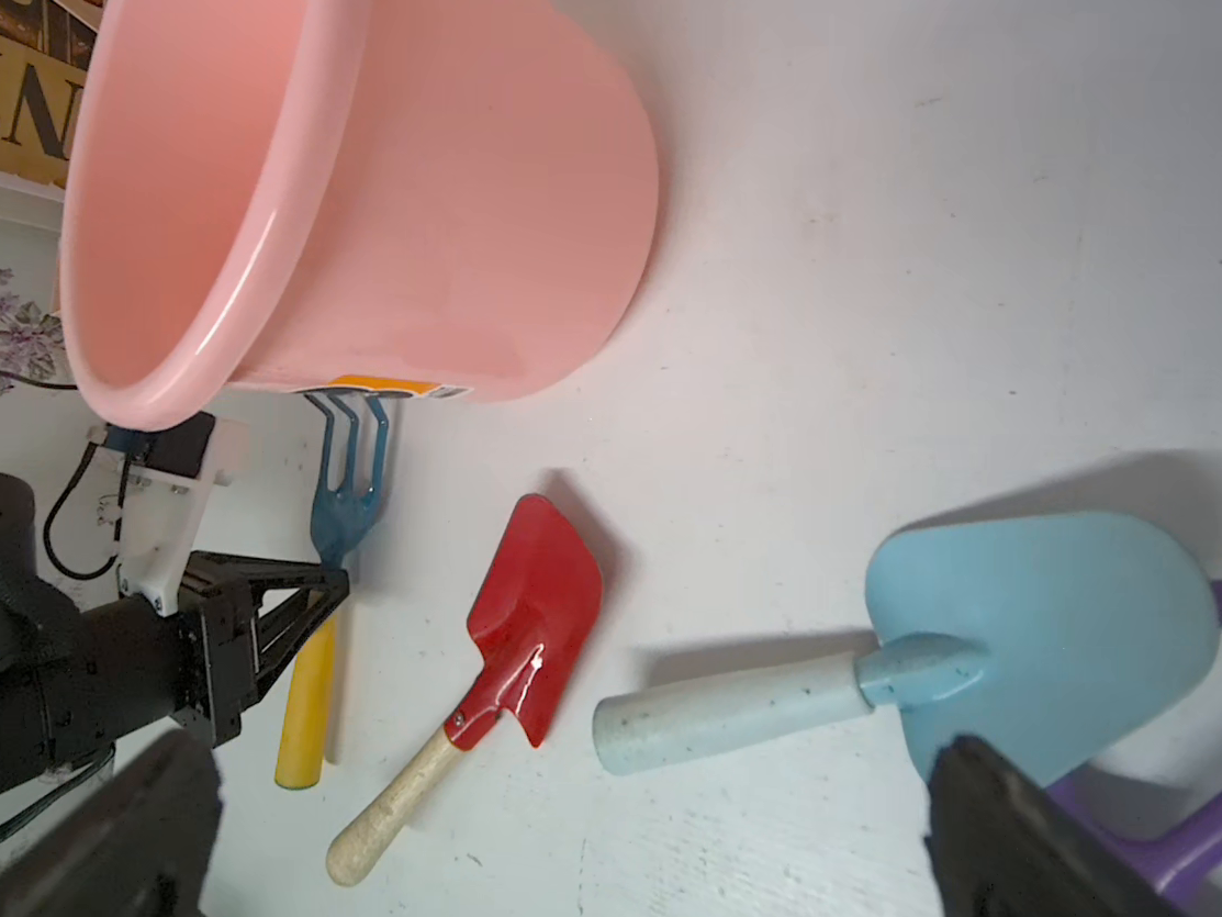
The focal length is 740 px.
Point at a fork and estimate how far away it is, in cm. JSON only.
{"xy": [346, 509], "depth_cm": 45.6}
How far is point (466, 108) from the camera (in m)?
0.23
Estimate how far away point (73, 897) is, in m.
0.07
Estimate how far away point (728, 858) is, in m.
0.27
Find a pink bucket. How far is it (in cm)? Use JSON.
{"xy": [361, 198], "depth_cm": 20.9}
